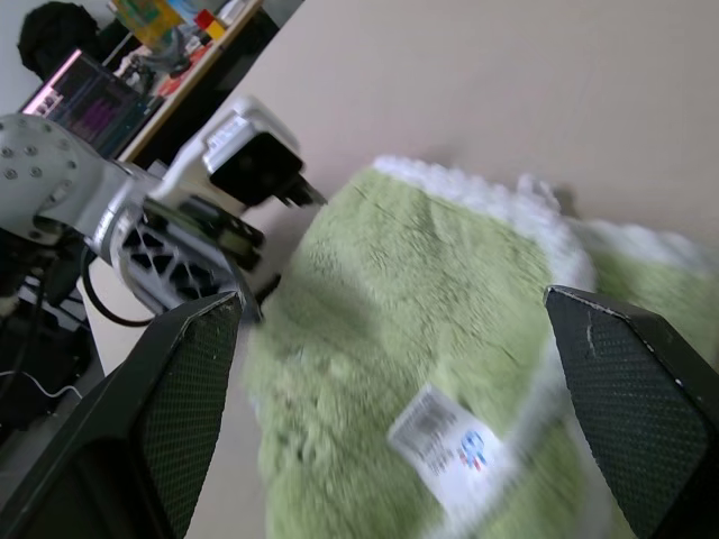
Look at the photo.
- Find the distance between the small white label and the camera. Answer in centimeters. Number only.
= 13.1
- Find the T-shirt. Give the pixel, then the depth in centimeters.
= No T-shirt in this image.
